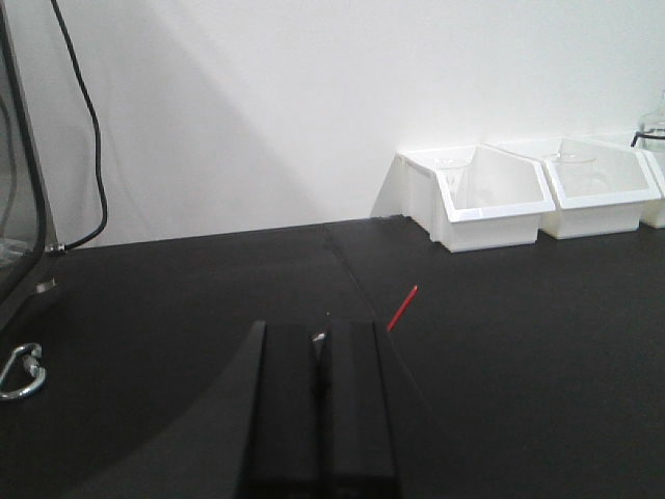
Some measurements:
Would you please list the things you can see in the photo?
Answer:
I can see white bins with clear containers in them, a thin red object, a metal carabiner, a black cable and dark gripper fingers on or above a black tabletop, with a wall behind.
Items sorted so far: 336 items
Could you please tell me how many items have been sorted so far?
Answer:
So far, 336 items have been sorted.
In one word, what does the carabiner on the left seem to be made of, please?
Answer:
Metal
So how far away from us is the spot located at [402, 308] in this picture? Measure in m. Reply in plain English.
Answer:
From where the picture was taken, the spot located at [402, 308] is about 0.569 m away.
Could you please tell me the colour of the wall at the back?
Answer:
White
